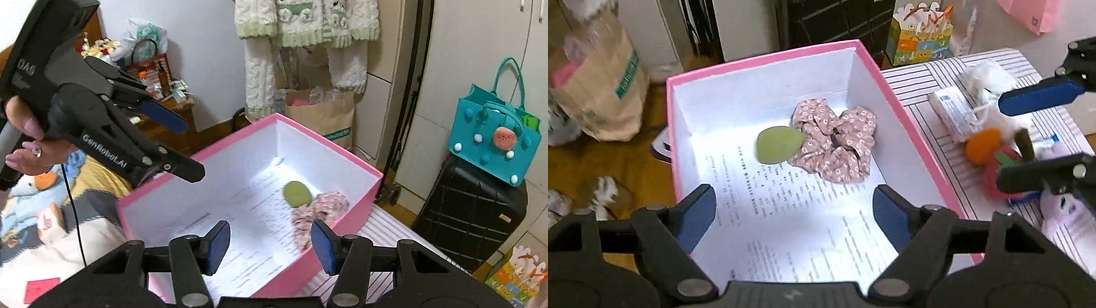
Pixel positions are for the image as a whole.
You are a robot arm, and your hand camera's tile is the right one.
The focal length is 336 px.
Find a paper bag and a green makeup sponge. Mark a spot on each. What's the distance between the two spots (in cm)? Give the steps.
Paper bag: at (598, 86), depth ≈ 84.5 cm
Green makeup sponge: at (779, 144), depth ≈ 35.7 cm
Difference in the image plane ≈ 54.7 cm
Depth difference = 84.5 − 35.7 = 48.8 cm
Distance = √(difference in the image plane² + depth difference²) = √(54.7² + 48.8²) = 73.3 cm
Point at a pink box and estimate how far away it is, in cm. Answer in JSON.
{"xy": [908, 122], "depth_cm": 28.3}
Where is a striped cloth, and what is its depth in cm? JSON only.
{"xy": [935, 75], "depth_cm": 46.4}
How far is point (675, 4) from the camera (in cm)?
121.5
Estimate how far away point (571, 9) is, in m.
0.848
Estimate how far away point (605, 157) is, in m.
1.119
